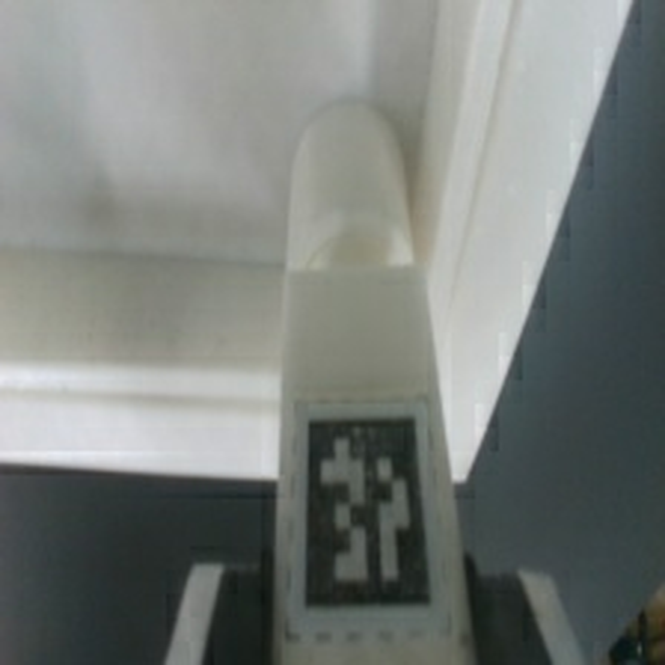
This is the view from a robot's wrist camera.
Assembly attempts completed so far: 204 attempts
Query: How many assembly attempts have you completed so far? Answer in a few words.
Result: 204 attempts
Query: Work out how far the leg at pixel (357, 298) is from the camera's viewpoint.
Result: It's roughly 8.5 cm from the lens.
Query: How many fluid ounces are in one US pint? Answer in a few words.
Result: 16 US fluid ounces
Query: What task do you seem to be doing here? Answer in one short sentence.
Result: I seem to be fitting a white piece into the corner of a larger white part, as in furniture assembly.
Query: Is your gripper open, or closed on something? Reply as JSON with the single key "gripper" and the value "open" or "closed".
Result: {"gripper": "closed"}
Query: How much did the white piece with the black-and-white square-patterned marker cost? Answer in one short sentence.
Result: I can't tell its price from the photo.
